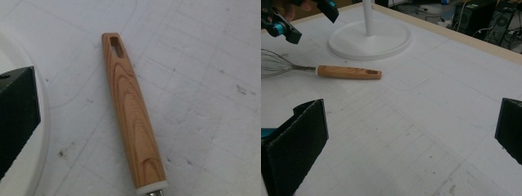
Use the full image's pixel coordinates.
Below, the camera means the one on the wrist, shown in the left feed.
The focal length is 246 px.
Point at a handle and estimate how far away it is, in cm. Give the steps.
Location: (131, 117)
Edges: (118, 120), (146, 112)
Apparent span = sqrt((146 - 118)**2 + (120 - 112)**2) = 29 px
Physical span ~ 2.0 cm
Depth = focal length * physical span / apparent span = 246 * 2.0 / 29 = 17.0 cm
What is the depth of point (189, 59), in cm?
21.1
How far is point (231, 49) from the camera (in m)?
0.218
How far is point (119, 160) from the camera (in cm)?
17.0
